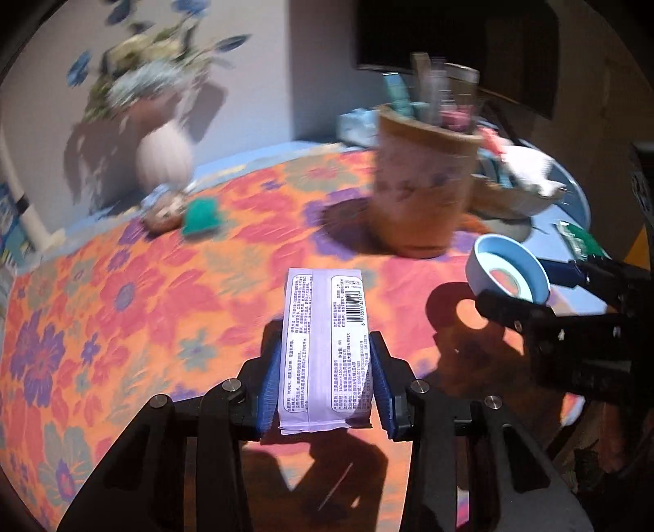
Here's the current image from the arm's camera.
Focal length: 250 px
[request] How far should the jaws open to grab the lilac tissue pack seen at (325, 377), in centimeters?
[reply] About 3.8 cm
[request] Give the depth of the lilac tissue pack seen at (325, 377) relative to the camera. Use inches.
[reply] About 3.8 in
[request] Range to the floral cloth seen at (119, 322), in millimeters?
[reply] About 177 mm
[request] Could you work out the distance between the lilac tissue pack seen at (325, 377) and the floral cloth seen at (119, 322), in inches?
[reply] About 8.4 in
